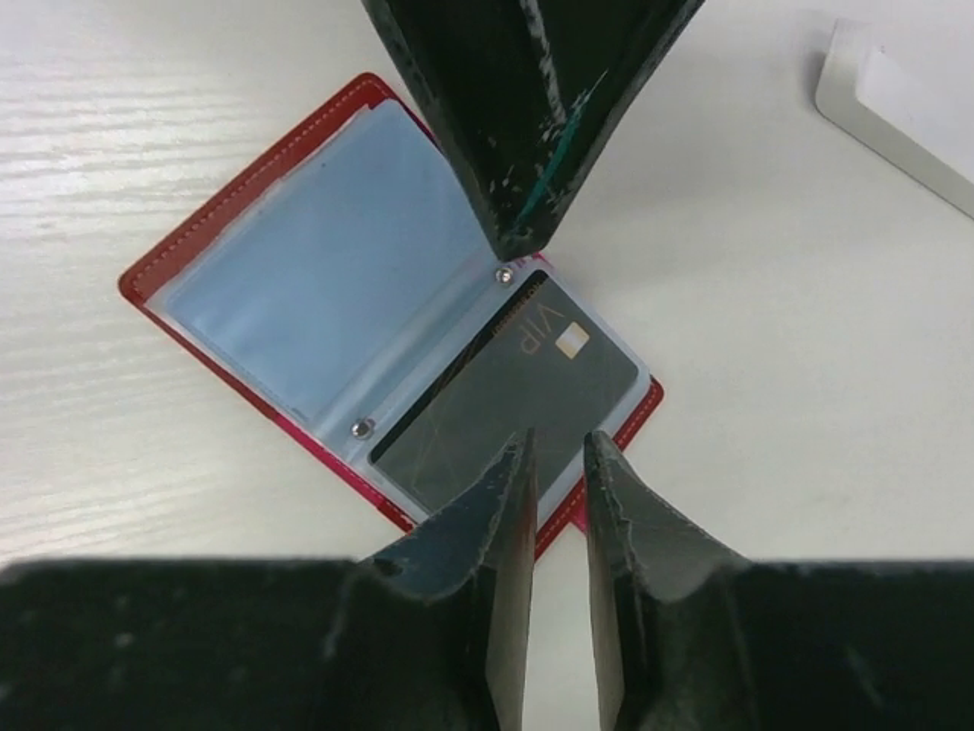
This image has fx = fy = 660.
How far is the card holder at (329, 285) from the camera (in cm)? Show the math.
Real span ≈ 15.4 cm
Opposite edges: (241, 175), (564, 524)
Apparent span = sqrt((564 - 241)^2 + (524 - 175)^2) = 476 px
Depth = focal length * real span / apparent span = 660 * 15.4 / 476 = 21.4 cm
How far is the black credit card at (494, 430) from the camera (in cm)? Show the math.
Real span ≈ 8.4 cm
Opposite edges: (424, 508), (592, 323)
Apparent span = sqrt((592 - 424)^2 + (508 - 323)^2) = 250 px
Depth = focal length * real span / apparent span = 660 * 8.4 / 250 = 22.2 cm
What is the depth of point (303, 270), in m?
0.20
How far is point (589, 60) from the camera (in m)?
0.12
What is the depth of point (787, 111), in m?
0.29
